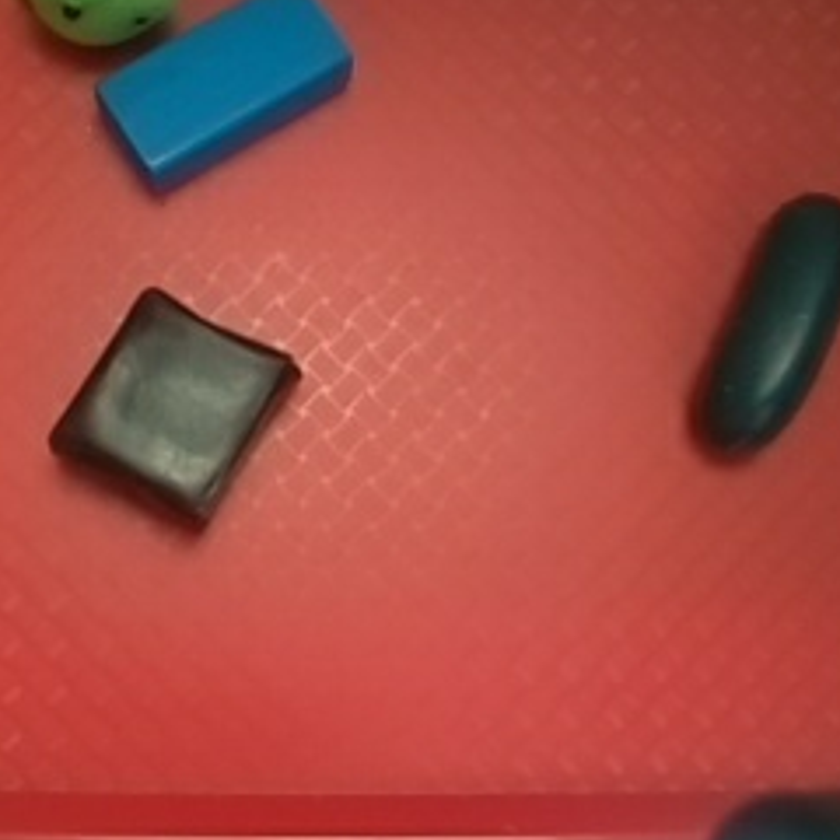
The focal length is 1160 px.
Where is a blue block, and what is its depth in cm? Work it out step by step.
Pixel: (222, 82)
Edge pixels: (123, 141), (331, 20)
Size in the image = sqrt((331 - 123)^2 + (141 - 20)^2) = 241 px
Real size ≈ 6.2 cm
Depth = focal length * real size / size in the image = 1160 * 6.2 / 241 = 29.8 cm
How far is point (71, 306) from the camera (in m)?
0.296
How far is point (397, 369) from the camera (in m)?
0.297
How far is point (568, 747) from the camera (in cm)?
29.1
